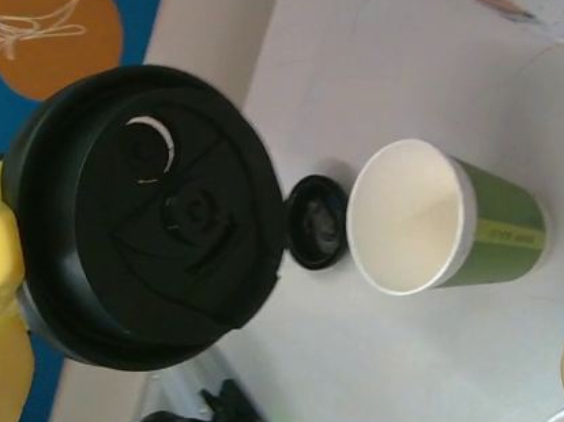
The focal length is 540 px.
If you set aside whichever of the lidless green cup and the black lid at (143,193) is farther from the camera, is the black lid what remains?
=> Yes.
Sweeping the lidless green cup closer to the black lid: fingers go on which side of the lidless green cup, left or right, in the camera view?
=> Right.
Moving the lidless green cup only sideways to close the gap with the black lid, does it go left or right?
=> Left.
If the camera may only move in a straight line, which of the lidless green cup or the black lid is the shorter trip to bump?
=> The black lid.
